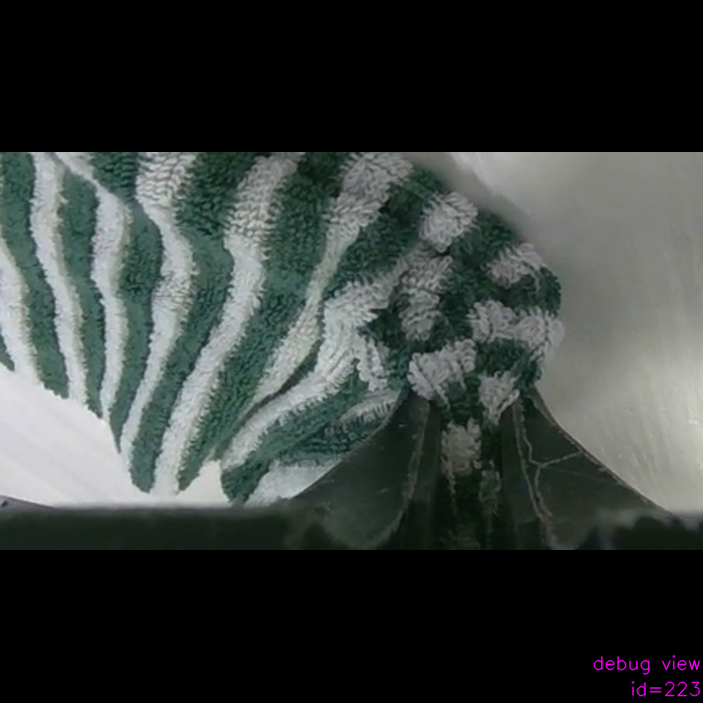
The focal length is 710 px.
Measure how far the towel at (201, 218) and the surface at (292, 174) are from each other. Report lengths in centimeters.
1.8 cm.
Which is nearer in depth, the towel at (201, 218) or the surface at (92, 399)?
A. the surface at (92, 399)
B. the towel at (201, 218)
B.
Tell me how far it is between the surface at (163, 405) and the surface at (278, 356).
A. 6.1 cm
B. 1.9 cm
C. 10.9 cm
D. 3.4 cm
A.
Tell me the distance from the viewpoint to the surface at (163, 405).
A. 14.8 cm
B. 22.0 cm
B.
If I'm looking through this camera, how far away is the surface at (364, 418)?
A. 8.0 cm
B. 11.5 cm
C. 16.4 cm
C.
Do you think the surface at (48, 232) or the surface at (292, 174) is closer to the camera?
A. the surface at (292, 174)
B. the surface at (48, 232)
A.
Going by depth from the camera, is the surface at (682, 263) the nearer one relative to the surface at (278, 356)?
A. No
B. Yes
B.
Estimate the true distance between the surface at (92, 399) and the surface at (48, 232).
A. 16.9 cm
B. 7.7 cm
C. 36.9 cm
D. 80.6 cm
B.
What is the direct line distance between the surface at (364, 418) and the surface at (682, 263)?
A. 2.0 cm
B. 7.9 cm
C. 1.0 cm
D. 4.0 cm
B.
